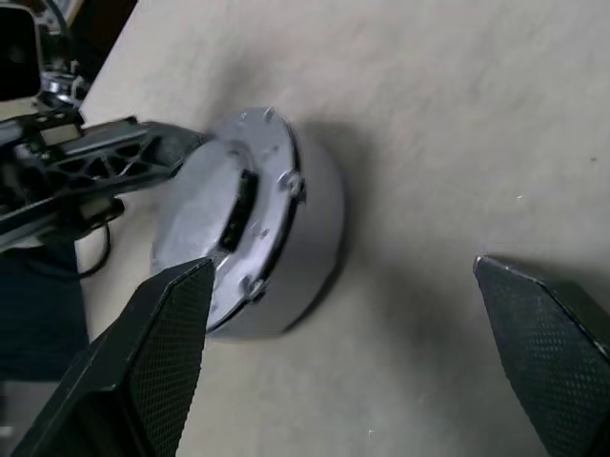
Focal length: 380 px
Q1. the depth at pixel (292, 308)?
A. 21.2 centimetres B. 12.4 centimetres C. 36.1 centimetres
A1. B

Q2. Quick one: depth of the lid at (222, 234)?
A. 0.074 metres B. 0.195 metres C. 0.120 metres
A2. C

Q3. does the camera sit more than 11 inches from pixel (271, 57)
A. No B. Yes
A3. A

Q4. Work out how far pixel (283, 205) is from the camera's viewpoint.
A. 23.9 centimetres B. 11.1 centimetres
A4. B

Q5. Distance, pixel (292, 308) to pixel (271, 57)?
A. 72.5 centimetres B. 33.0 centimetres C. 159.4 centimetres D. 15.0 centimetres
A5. D

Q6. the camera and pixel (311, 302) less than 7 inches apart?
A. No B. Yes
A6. B

